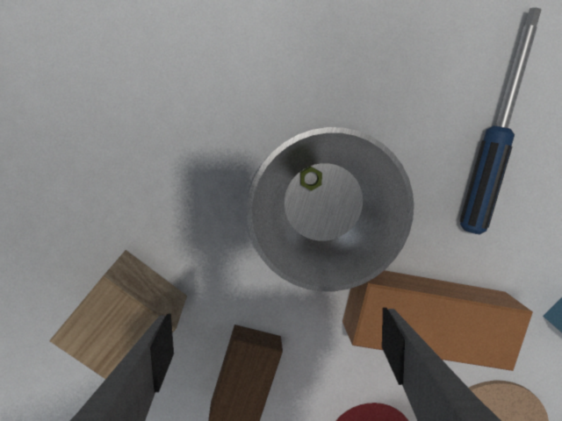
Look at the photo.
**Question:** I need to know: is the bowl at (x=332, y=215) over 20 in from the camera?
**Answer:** no

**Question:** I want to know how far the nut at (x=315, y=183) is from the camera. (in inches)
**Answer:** 11.5 in

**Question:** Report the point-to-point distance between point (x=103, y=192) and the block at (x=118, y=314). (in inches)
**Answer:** 3.1 in

